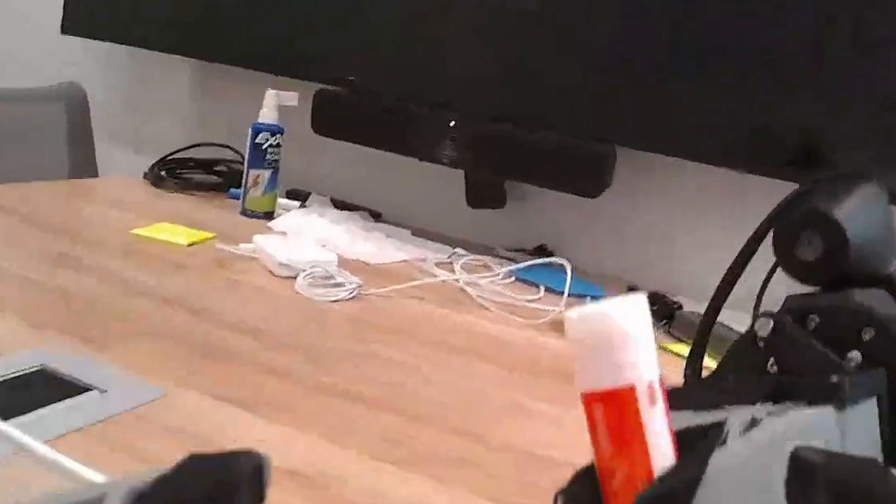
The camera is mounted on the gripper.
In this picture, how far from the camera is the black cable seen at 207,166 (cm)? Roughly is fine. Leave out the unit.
132

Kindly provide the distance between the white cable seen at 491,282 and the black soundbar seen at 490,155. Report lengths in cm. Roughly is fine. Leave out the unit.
19

